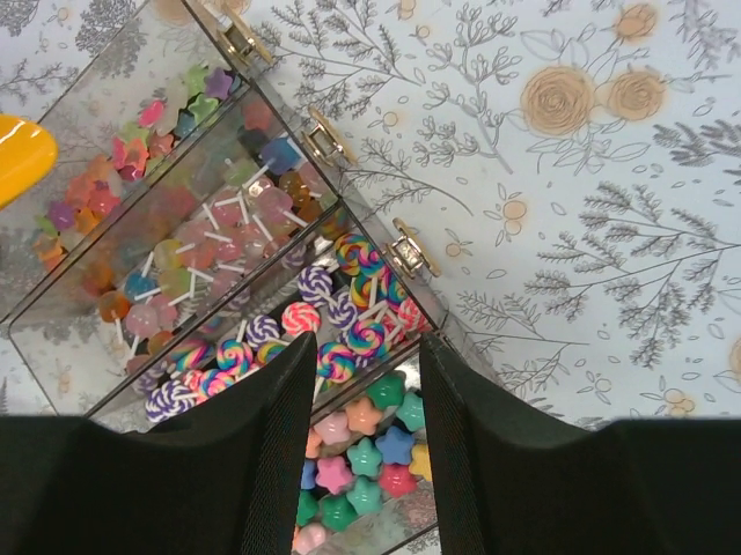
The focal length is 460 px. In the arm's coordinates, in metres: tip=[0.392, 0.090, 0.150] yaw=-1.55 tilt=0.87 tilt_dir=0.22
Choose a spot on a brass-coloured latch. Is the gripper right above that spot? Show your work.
Brass-coloured latch: at (408, 253)
Where the gripper would land: (418, 310)
Gap right in the image ≈ -0.003 m
Gap up in the image ≈ 0.033 m
Image right, in the arm's axes = (cos(yaw), sin(yaw)) = (cos(-1.55), sin(-1.55)) = (0.021, -1.000)
Image up, in the arm's axes = (-sin(yaw), cos(yaw)) = (1.000, 0.021)
Move = gap right · image right + gap up · image up = -0.003 · (0.021, -1.000) + 0.033 · (1.000, 0.021) = (0.033, 0.004) m
Goal = tip + move = (0.392, 0.090) + (0.033, 0.004) = (0.425, 0.094) m
Length of the move = √(0.033² + 0.004²) = 0.033 m
Lined up (within 0.02 m)? 0.033 ≥ 0.02, so no
